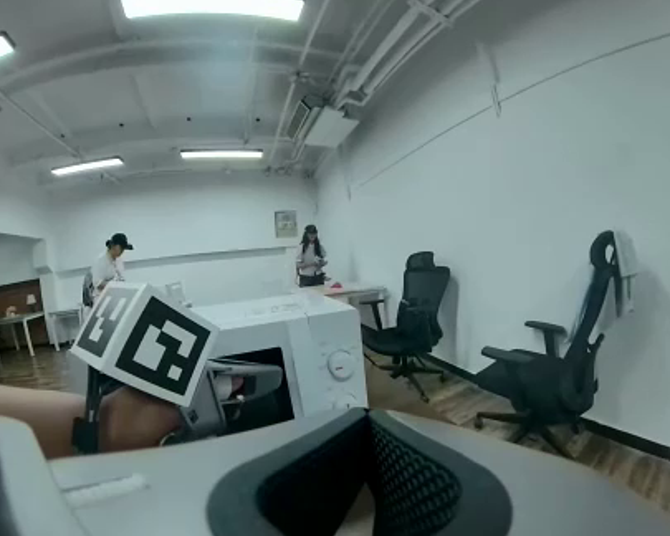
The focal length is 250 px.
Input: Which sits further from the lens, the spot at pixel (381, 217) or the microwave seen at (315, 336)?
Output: the spot at pixel (381, 217)
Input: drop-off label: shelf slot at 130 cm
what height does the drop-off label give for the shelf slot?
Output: 130 cm
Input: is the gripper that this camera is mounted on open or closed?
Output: looks closed
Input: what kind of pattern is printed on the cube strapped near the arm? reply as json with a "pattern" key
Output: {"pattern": "black and white square fiducial marker"}
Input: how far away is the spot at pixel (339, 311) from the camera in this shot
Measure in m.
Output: 0.384 m
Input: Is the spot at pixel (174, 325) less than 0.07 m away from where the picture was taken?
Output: no
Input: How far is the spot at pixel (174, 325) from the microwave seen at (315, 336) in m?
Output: 0.238 m
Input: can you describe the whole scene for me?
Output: it's a big indoor room with white walls, a wood-look floor and long ceiling lights. up close there's a white microwave with an arm and a handheld device in front of it, and two black office chairs sit along the right wall. two people are standing toward the back of the room.
